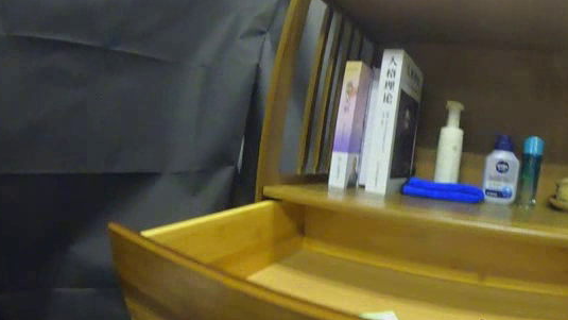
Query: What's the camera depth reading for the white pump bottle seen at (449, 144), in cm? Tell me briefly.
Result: It's roughly 56.5 cm from the lens.
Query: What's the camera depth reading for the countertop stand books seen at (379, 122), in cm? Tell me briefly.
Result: It's roughly 53.8 cm from the lens.
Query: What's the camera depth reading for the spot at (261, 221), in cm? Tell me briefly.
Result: It's roughly 46.0 cm from the lens.
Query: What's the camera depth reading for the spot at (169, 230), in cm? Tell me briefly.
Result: It's roughly 33.8 cm from the lens.
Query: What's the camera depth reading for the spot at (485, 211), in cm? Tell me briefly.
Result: It's roughly 41.3 cm from the lens.
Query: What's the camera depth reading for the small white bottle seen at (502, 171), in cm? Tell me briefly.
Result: It's roughly 50.3 cm from the lens.
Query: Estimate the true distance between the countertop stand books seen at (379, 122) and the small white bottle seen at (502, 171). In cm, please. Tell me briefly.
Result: Straight line: 23.5 cm.
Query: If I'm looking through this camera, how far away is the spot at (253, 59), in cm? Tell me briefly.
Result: It's about 108.2 cm away.
